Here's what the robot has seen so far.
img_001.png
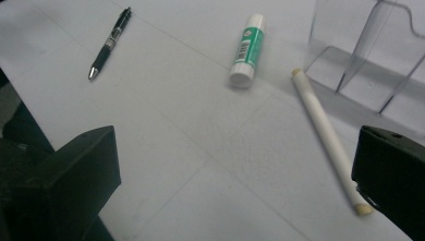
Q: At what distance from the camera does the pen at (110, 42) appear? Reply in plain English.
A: Approximately 33.3 centimetres.
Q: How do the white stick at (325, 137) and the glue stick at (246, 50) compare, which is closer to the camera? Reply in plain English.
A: The white stick, I think.
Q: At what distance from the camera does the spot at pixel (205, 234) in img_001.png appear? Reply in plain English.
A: The spot at pixel (205, 234) in img_001.png sits about 19.1 centimetres away.
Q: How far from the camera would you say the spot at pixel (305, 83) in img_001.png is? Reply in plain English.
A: Roughly 23.6 centimetres from the viewpoint.
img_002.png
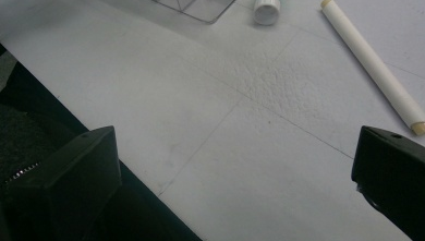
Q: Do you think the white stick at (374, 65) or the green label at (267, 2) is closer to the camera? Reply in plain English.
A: The closer one is the white stick.
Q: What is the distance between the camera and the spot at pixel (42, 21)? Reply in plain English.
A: Depth: 30.4 centimetres.
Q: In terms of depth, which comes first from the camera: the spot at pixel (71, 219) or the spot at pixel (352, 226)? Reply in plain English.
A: Going with the spot at pixel (71, 219).
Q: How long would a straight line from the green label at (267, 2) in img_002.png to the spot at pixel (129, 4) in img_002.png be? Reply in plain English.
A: The distance is about 17.3 centimetres.
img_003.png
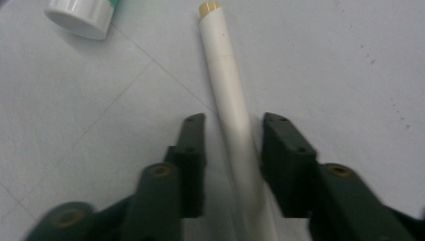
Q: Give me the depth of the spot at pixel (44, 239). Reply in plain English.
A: About 4.9 centimetres from the camera.
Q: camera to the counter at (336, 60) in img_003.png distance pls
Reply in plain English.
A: Maybe 11.8 centimetres.
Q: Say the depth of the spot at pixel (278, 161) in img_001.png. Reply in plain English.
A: The spot at pixel (278, 161) in img_001.png sits about 21.1 centimetres away.
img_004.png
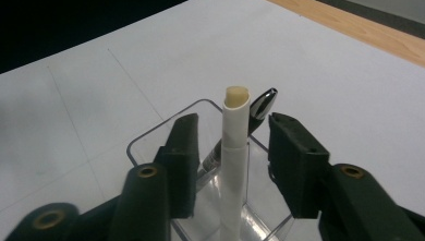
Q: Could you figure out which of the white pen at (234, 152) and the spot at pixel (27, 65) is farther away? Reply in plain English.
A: I think the spot at pixel (27, 65).
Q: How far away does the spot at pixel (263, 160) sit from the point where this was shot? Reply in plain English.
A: Around 23.5 centimetres.
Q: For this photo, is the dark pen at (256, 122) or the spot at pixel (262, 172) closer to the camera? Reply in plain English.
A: The dark pen at (256, 122) is nearer the lens.
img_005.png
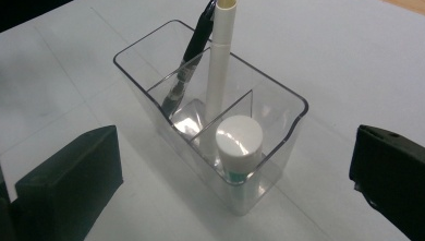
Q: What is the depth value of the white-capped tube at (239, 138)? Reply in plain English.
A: It's 12.5 centimetres away.
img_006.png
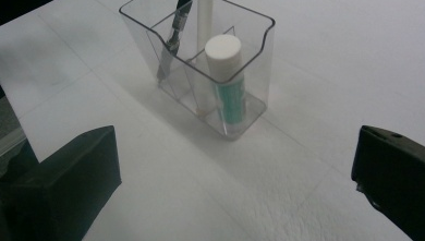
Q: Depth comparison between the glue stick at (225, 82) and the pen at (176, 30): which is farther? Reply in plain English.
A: Probably the pen.
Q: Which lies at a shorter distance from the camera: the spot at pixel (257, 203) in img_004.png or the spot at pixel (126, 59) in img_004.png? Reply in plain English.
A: I'd say the spot at pixel (257, 203) in img_004.png.
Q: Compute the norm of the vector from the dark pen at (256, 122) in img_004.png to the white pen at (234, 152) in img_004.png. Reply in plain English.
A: Looks like 1.5 centimetres.
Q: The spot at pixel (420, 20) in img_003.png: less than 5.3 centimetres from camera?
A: nope
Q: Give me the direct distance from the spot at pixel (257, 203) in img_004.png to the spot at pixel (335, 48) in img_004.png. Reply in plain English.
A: Roughly 25.8 centimetres.
